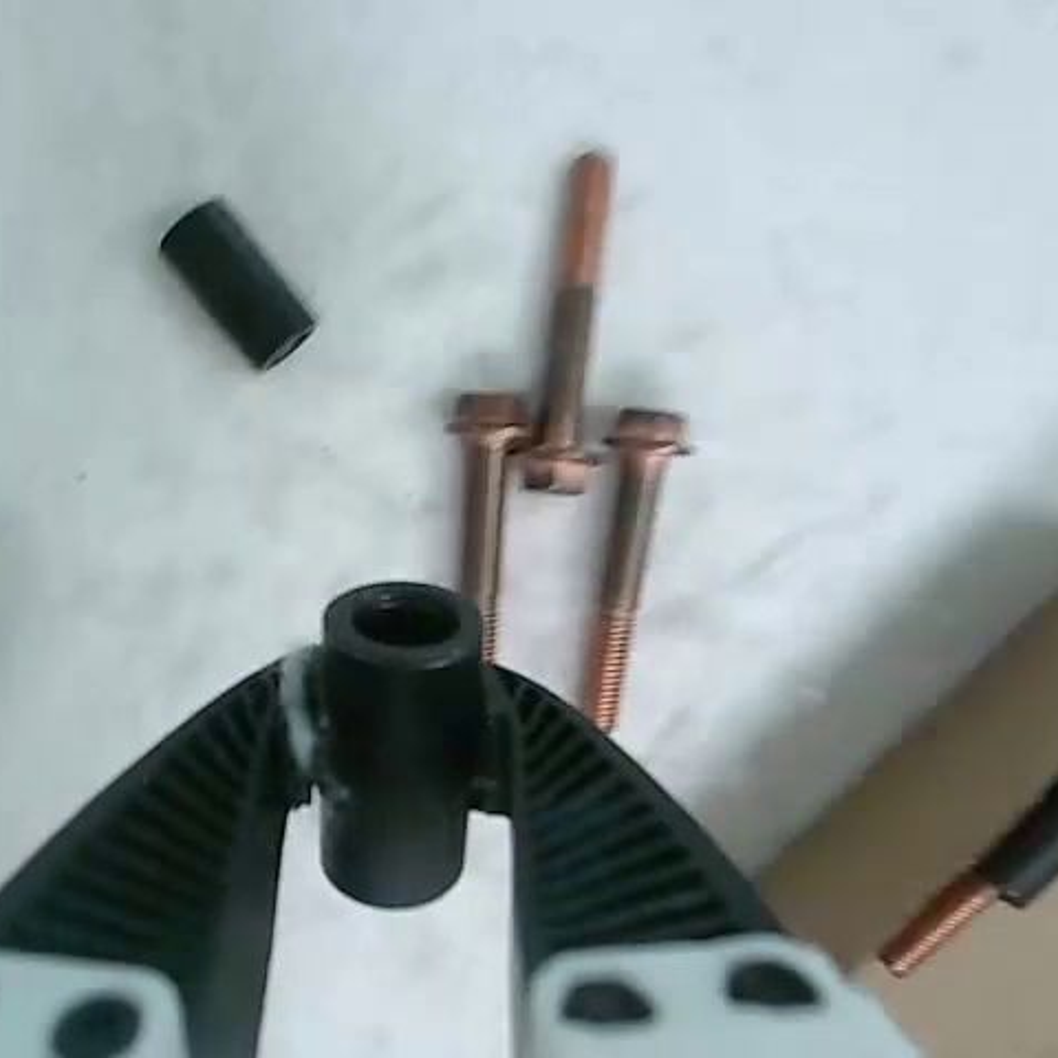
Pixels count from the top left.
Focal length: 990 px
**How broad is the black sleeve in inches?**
Approx. 0.9 inches

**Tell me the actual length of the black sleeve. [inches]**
Approx. 1.6 inches

